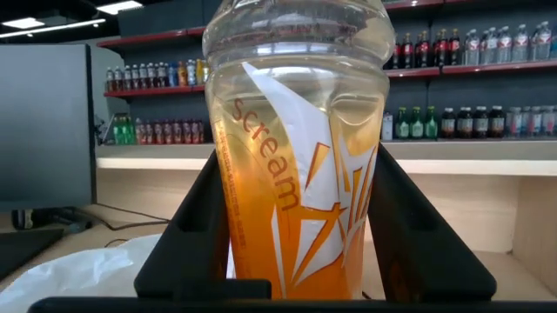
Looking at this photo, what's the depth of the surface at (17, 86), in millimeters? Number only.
488
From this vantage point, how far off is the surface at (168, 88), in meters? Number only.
1.833
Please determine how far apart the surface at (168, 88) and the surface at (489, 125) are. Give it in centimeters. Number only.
190.0
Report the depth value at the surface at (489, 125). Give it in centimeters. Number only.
155.1
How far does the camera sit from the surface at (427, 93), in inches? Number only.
69.4
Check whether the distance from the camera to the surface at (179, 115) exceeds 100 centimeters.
yep
